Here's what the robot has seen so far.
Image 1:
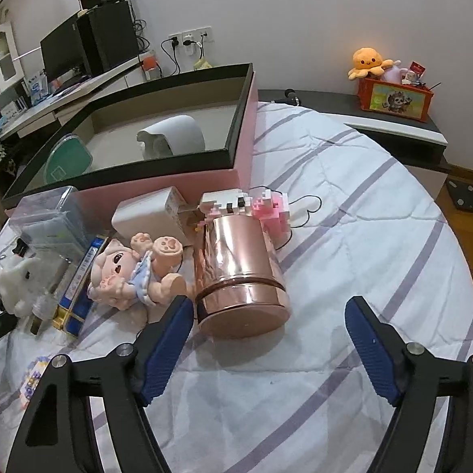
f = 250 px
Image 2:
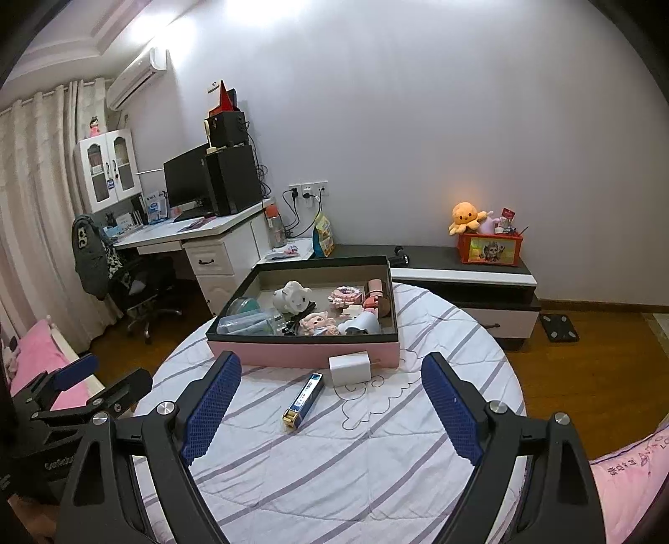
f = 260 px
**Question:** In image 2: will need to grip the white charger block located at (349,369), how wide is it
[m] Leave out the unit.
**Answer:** 0.050

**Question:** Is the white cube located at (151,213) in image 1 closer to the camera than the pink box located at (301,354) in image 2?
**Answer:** Yes

